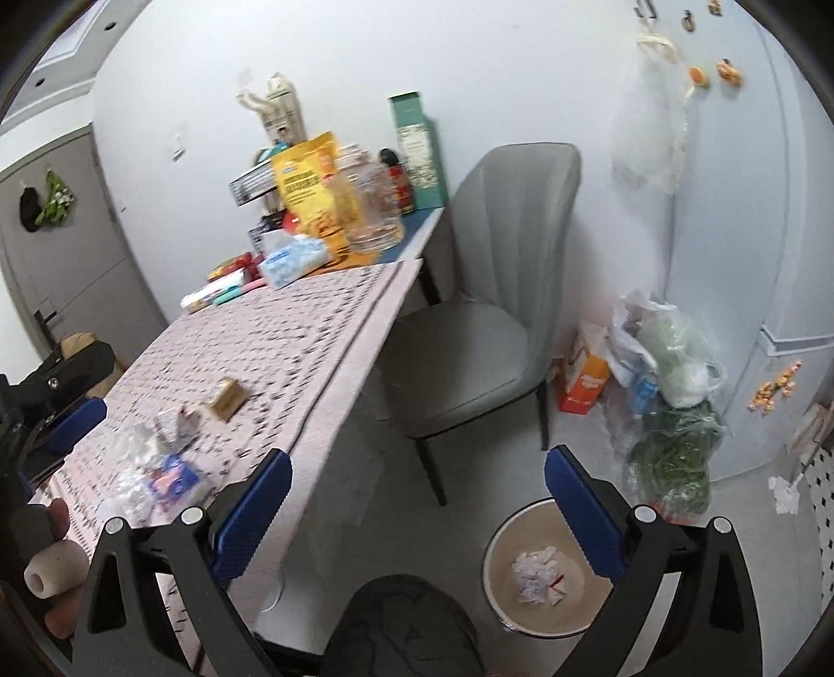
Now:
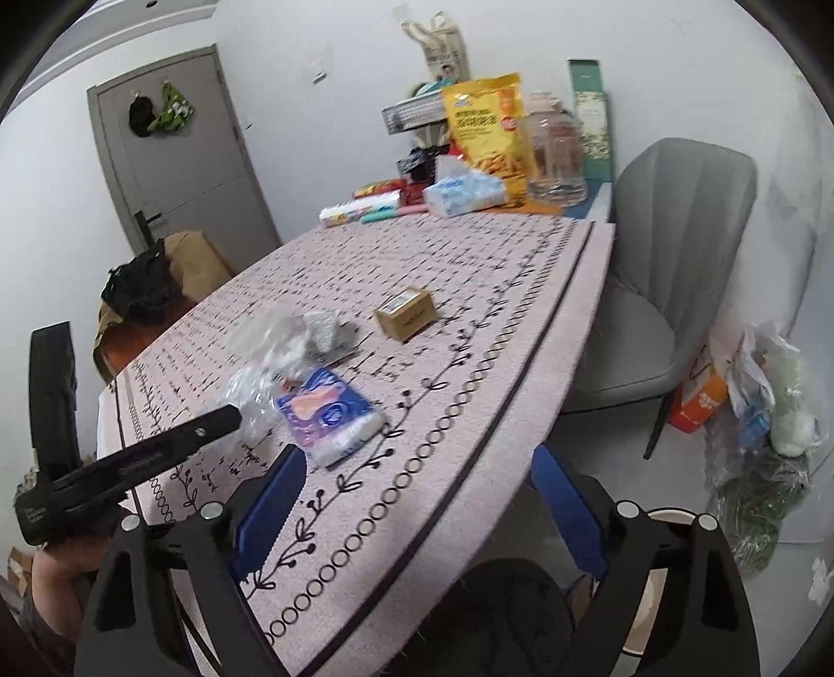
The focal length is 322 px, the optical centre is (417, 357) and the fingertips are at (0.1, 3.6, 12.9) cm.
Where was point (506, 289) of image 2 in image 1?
[303, 358]
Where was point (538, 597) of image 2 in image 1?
[410, 604]
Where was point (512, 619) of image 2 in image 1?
[386, 627]
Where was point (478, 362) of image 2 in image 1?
[270, 429]
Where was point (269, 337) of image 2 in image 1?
[134, 442]
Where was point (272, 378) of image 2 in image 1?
[143, 472]
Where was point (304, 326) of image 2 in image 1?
[156, 426]
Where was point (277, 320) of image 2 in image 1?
[134, 428]
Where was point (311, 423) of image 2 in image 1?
[167, 496]
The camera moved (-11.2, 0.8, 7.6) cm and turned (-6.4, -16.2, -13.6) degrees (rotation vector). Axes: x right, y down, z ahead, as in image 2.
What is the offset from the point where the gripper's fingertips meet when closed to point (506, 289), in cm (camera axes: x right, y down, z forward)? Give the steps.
In image 1: (303, 358)
Lens distortion: too large to triangulate
Depth by eye ≈ 31.1 cm
Right of the camera ≈ 9.0 cm
Down from the camera ≈ -6.8 cm
From the fingertips = (right, down, depth) - fingertips = (9.0, -6.8, 31.1) - (0.1, 3.6, 12.9) = (8.9, -10.4, 18.2) cm
Between the fingers? no
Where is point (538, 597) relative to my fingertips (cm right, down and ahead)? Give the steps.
In image 1: (410, 604)
Lens distortion: too large to triangulate
Depth by eye ≈ 24.1 cm
Right of the camera ≈ 12.3 cm
Down from the camera ≈ 24.4 cm
From the fingertips = (right, down, depth) - fingertips = (12.3, 24.4, 24.1) - (0.1, 3.6, 12.9) = (12.2, 20.8, 11.2) cm
Between the fingers? no
